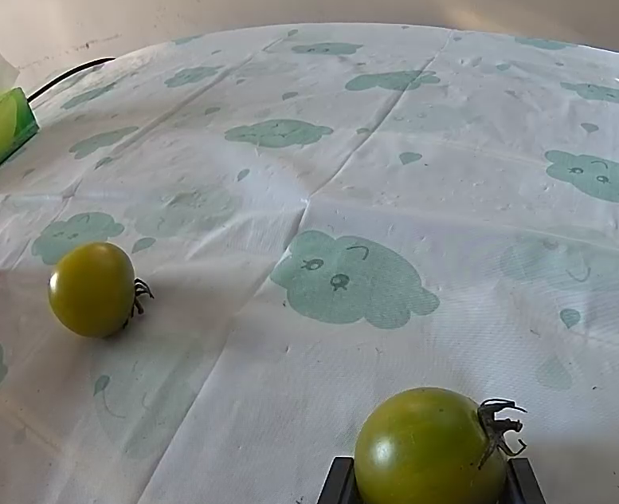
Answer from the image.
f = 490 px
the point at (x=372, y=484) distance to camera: 0.097 metres
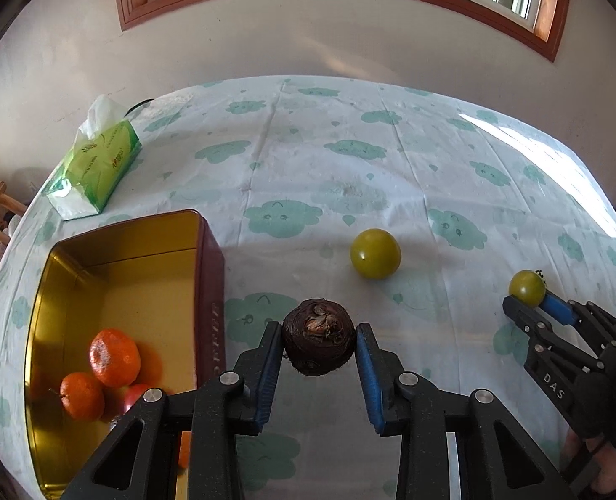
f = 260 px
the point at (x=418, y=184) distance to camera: 0.250 metres
